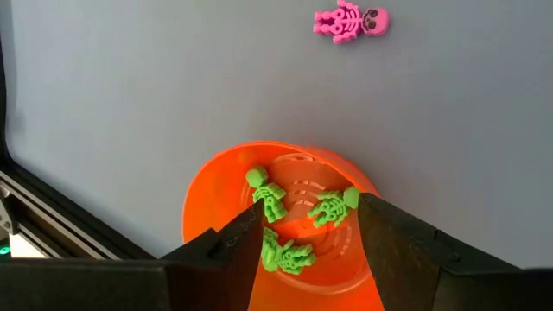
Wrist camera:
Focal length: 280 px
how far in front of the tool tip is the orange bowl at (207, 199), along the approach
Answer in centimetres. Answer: about 4.8 cm
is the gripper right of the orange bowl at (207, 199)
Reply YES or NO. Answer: YES
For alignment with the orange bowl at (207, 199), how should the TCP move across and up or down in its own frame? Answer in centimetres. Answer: 5.2 cm left, 2.2 cm down
